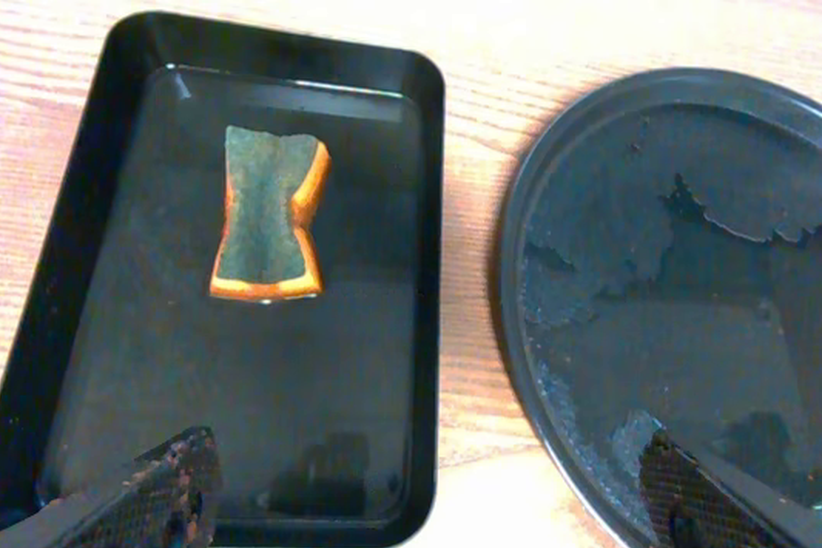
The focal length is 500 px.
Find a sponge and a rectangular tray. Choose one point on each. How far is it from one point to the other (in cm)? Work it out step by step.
Sponge: pixel (269, 216), depth ≈ 26.3 cm
Rectangular tray: pixel (104, 232), depth ≈ 27.1 cm
Difference in the image plane ≈ 9.4 cm
Depth difference = 27.1 − 26.3 = 0.8 cm
Total distance = √(difference in the image plane² + depth difference²) = √(9.4² + 0.8²) = 9.4 cm
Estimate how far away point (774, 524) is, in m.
0.061
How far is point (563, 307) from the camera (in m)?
0.309
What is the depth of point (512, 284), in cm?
29.8
